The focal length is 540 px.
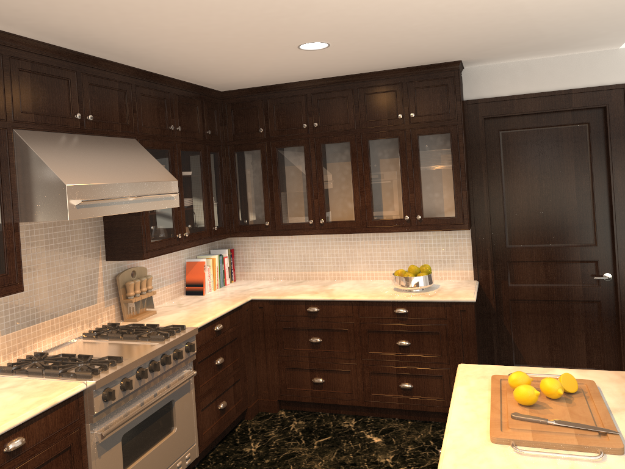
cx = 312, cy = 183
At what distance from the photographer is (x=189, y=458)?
10.8 ft

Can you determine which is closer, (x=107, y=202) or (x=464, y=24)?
(x=107, y=202)

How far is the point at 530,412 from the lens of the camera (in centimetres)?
187

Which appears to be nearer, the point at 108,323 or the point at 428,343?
the point at 108,323

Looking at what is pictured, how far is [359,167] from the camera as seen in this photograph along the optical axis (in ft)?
13.9

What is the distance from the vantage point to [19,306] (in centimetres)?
293

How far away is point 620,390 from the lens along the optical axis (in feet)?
6.73

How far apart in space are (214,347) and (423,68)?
8.26ft

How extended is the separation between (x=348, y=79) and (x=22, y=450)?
3.17 m

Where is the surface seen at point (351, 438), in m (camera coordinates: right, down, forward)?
(0.27, 1.75, 3.69)

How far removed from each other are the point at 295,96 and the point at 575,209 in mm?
2344

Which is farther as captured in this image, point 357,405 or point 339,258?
point 339,258

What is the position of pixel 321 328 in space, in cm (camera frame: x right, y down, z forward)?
(7, 110, 407)

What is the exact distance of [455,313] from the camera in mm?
3732

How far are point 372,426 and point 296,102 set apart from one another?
2.52 meters

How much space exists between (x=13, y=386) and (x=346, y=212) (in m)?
2.54

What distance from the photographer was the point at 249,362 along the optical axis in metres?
4.14

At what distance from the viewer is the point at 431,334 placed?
3809 millimetres

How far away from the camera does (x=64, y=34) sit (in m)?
2.69

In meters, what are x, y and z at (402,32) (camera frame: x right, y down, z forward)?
(0.51, -0.86, 3.07)

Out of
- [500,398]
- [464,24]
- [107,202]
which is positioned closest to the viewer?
[500,398]

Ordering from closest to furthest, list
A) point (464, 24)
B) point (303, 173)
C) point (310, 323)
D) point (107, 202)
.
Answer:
point (107, 202), point (464, 24), point (310, 323), point (303, 173)

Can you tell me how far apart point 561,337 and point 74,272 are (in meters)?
3.56
